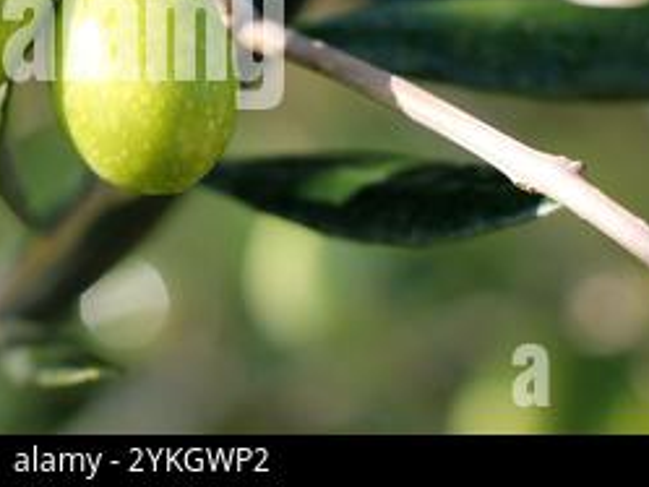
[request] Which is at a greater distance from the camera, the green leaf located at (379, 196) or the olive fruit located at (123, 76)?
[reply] green leaf
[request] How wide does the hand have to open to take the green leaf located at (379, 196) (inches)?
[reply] 0.3
